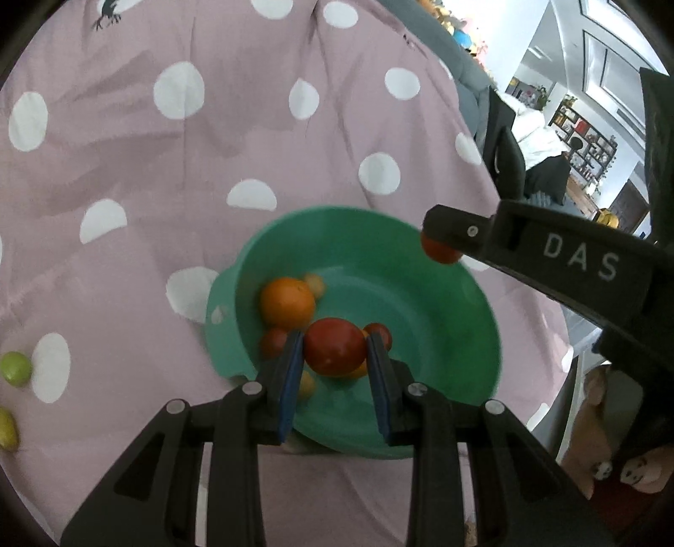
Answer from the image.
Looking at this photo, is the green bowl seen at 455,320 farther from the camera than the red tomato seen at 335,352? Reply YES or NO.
YES
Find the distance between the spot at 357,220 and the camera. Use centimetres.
23.5 cm
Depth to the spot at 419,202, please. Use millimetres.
370 mm
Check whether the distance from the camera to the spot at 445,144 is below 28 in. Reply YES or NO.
YES
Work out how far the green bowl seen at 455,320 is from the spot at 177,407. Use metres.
0.229 m
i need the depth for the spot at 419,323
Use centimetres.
25.0 cm
